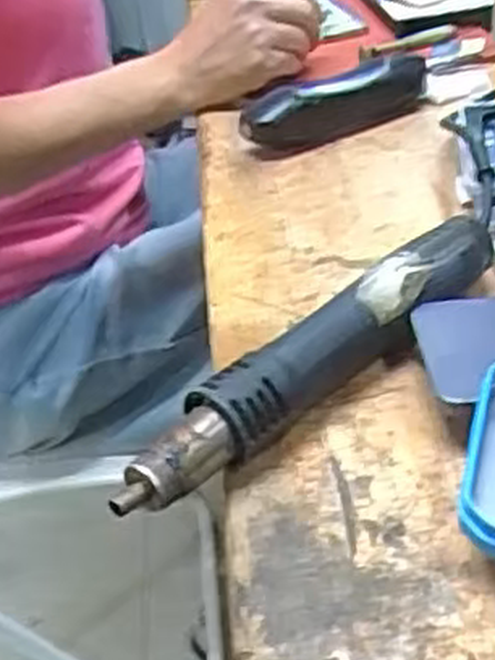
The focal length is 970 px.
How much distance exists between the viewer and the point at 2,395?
2.698 feet

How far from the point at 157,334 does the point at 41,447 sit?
0.161 metres

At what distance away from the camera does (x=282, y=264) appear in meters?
0.543

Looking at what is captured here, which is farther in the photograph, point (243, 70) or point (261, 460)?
point (243, 70)

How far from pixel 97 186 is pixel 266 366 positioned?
1.607 ft

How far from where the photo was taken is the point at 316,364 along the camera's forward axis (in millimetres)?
409

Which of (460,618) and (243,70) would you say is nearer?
(460,618)

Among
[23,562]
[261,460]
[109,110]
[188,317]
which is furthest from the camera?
[23,562]

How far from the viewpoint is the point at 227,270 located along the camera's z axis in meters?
0.543

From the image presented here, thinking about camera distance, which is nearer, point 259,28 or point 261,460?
point 261,460

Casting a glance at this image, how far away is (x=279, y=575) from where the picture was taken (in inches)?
13.65

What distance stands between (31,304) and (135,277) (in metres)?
0.088

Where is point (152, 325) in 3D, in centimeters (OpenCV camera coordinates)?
(-8.0, -0.3, 84.0)

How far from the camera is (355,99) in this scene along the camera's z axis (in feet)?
2.195

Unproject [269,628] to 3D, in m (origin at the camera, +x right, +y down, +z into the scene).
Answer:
(0.007, 0.103, 0.328)

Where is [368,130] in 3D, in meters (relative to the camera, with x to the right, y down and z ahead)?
(0.081, -0.133, 0.659)

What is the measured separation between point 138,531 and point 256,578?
1.097 m

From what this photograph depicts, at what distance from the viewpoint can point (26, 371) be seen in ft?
2.636

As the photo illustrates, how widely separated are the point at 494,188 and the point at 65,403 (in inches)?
17.80

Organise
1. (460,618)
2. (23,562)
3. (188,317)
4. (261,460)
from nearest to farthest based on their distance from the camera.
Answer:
(460,618), (261,460), (188,317), (23,562)

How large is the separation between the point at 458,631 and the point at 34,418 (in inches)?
23.33

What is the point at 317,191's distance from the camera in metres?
0.607

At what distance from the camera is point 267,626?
1.079ft
